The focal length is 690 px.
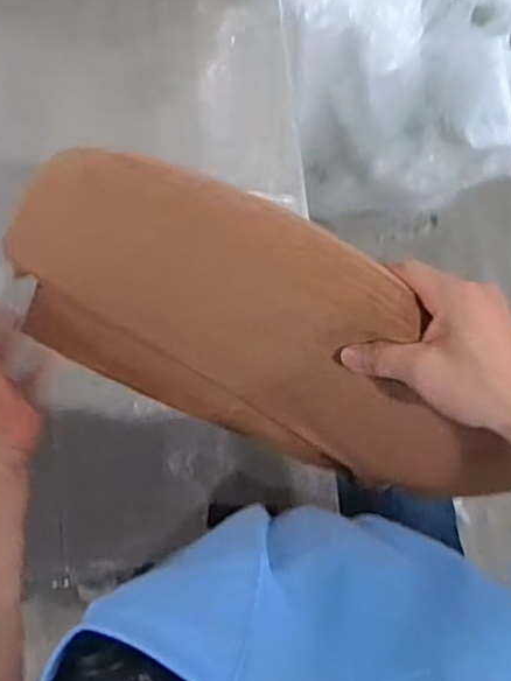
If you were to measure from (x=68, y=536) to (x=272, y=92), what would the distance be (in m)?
0.492

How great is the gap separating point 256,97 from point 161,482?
0.407 m

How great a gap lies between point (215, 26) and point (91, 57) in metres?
0.133

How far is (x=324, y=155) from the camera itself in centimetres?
123.9

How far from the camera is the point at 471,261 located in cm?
150.9

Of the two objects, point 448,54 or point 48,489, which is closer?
point 48,489

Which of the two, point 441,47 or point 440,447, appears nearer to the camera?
point 440,447

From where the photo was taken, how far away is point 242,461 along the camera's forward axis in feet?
2.201

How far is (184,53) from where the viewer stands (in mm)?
720

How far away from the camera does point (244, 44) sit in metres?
0.732

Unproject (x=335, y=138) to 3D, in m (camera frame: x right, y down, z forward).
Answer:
(0.139, -0.351, 1.198)

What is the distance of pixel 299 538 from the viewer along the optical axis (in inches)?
16.65

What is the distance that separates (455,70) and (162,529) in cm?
92.9

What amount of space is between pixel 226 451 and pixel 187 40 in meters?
0.425

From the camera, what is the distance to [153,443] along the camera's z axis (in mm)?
678

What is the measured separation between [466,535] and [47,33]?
119.3 centimetres

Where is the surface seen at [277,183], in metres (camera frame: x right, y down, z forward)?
(0.023, -0.165, 0.730)

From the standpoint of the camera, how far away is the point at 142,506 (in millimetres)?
667

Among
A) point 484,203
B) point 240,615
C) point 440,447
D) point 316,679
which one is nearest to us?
point 316,679

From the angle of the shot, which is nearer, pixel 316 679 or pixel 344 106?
pixel 316 679

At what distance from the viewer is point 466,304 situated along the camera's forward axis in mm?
446

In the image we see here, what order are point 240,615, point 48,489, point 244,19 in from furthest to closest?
point 244,19, point 48,489, point 240,615

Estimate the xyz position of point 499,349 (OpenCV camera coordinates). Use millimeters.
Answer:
(157, 6, 441)
